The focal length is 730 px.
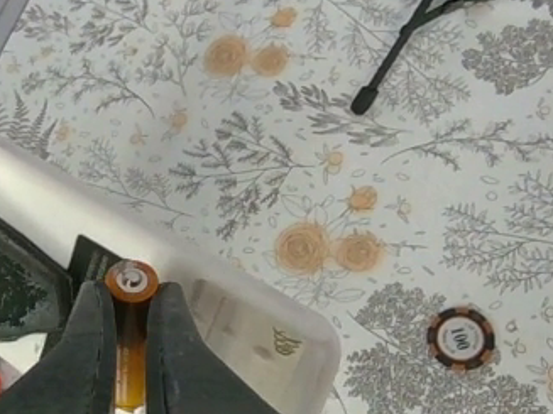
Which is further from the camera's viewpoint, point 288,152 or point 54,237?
point 288,152

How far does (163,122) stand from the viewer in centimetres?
61.5

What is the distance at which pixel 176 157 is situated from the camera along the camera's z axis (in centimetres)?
59.8

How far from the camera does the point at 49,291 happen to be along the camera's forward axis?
6.77 inches

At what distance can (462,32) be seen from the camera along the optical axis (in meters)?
0.558

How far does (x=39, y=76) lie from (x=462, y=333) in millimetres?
439

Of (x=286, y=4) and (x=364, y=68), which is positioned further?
(x=286, y=4)

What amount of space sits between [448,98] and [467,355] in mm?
180

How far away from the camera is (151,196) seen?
0.594 meters

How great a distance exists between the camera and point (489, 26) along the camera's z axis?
0.554 meters

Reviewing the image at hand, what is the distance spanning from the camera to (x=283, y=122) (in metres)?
0.580

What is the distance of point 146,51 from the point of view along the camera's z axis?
64.4 centimetres

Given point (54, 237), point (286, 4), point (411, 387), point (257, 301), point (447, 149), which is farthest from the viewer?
point (286, 4)

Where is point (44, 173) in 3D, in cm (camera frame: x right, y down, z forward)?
(-6.1, -0.9, 18.6)

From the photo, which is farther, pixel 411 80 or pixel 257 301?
pixel 411 80

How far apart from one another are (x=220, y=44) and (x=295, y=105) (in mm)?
94

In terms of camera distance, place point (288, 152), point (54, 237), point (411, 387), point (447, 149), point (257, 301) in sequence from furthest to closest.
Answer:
point (288, 152)
point (447, 149)
point (411, 387)
point (54, 237)
point (257, 301)

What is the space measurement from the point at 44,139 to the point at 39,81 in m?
0.064

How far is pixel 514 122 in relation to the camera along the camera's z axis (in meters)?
0.526

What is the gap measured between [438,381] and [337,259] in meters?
0.104

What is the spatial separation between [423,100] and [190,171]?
0.601 feet

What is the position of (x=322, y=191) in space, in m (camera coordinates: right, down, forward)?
(0.031, -0.011, 0.552)

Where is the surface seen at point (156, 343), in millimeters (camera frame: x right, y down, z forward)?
(-18, 20, 108)
